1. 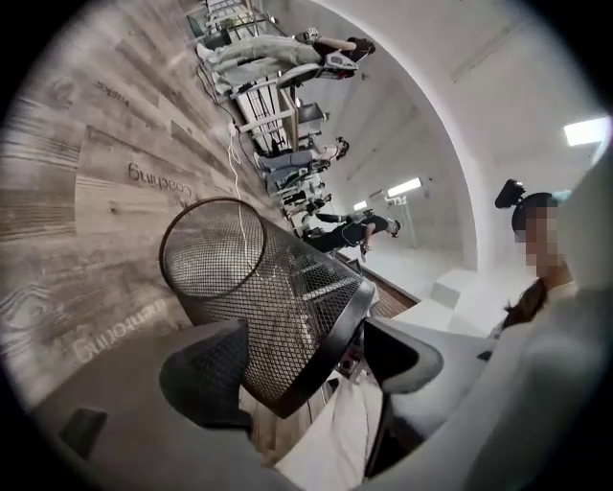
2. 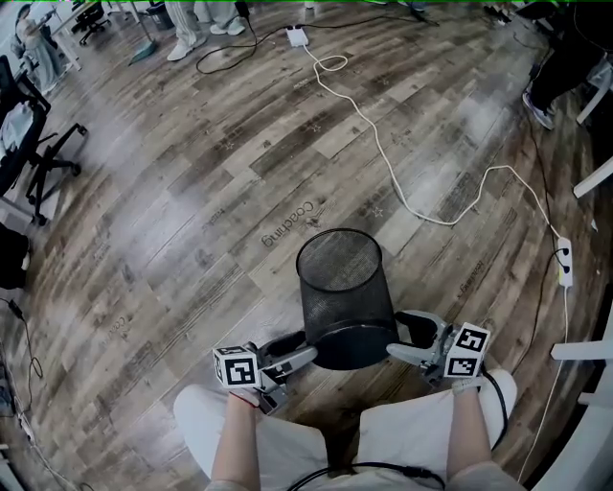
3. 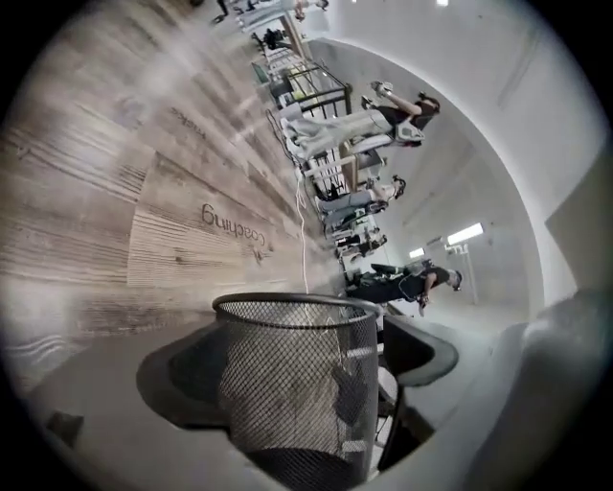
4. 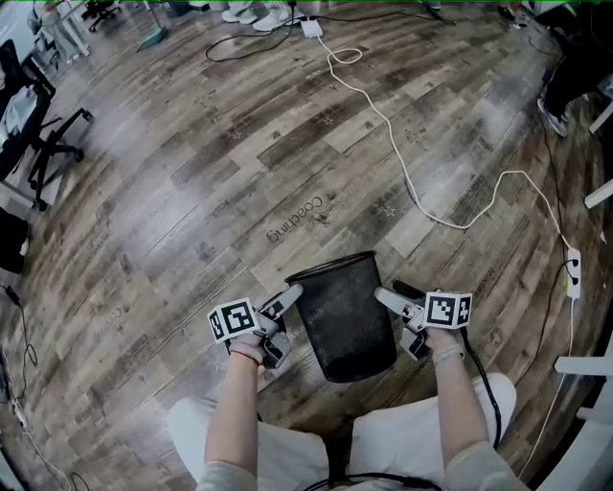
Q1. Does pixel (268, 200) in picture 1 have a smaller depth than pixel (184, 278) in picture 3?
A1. No

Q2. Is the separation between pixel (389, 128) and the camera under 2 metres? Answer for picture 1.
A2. No

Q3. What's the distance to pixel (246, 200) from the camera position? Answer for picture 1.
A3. Roughly 0.92 metres

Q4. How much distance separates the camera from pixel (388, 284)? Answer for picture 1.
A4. Roughly 2.40 metres

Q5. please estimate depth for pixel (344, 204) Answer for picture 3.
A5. Roughly 2.31 metres

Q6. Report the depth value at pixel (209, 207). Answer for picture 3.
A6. Roughly 0.24 metres

